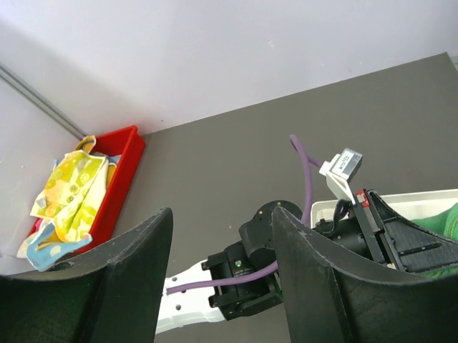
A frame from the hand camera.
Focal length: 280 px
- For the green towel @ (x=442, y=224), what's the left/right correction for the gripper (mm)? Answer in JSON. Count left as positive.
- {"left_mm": -257}
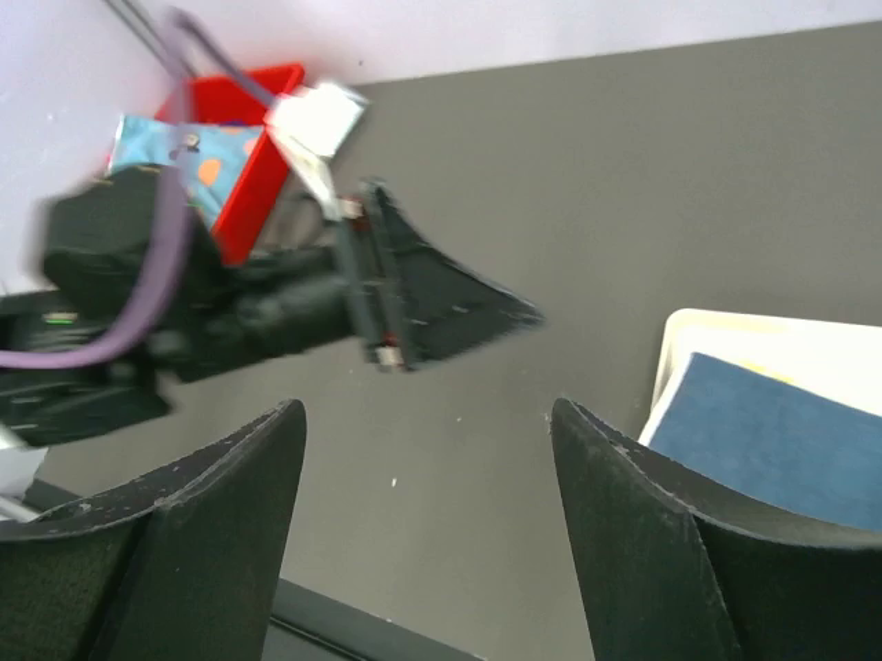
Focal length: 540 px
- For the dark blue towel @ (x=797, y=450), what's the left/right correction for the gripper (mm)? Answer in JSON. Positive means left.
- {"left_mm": -252}
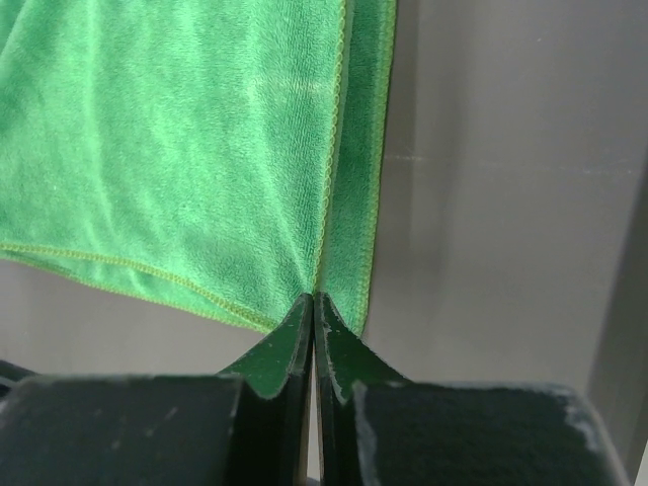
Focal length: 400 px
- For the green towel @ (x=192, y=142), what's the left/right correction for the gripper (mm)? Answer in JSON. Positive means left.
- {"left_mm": 63}
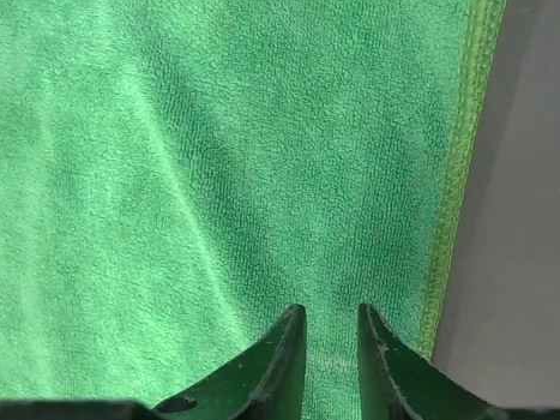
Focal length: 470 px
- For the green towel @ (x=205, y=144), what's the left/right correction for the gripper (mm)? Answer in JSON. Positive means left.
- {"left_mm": 43}
